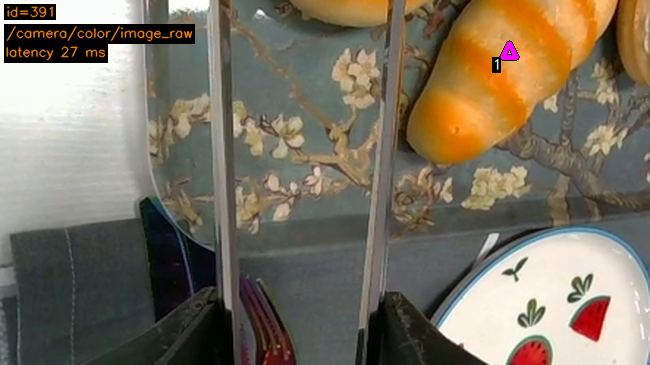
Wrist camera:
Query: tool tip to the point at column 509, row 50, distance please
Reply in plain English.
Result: My estimate: 16.1 centimeters.
